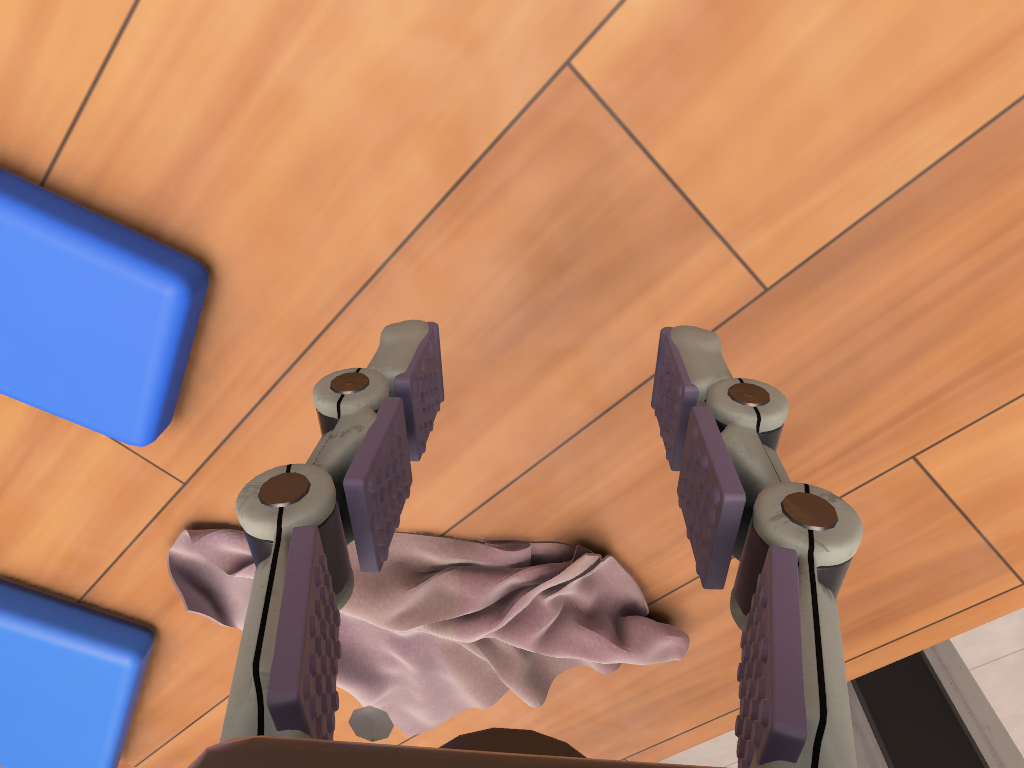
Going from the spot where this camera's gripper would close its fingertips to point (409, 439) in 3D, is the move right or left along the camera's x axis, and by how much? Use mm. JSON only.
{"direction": "left", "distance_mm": 30}

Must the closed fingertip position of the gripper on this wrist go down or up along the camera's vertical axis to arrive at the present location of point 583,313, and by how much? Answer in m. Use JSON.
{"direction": "up", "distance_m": 0.031}

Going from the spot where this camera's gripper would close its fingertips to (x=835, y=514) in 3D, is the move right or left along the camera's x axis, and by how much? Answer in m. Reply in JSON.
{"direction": "right", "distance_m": 0.040}

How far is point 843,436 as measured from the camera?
0.27m

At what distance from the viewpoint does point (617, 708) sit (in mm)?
382

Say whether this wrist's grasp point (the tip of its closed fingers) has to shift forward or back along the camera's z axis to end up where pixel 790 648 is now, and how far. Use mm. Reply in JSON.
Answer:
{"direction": "back", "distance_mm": 67}

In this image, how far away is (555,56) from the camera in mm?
196

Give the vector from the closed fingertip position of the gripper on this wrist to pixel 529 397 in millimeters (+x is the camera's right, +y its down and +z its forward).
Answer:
(0, 2, 125)

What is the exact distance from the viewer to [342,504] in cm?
11.1

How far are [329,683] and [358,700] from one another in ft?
1.09

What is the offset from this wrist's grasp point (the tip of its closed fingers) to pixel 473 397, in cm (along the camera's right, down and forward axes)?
(-2.4, 0.2, 12.7)

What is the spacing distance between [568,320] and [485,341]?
0.115ft

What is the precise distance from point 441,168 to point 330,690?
177 mm

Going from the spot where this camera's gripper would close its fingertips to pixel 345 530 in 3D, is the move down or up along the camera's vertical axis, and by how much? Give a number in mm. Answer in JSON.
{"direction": "down", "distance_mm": 24}

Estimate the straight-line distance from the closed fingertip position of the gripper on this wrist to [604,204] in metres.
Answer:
0.11

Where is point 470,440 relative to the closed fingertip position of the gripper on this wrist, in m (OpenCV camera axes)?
(-0.027, 0.022, 0.139)

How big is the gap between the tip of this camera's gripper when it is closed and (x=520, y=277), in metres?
0.11

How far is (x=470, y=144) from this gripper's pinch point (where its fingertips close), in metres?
0.11

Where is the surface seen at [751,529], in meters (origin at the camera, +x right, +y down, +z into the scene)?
(0.037, 0.022, 0.095)

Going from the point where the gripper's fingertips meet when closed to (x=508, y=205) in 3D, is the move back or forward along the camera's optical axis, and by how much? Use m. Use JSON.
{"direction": "forward", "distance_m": 0.082}
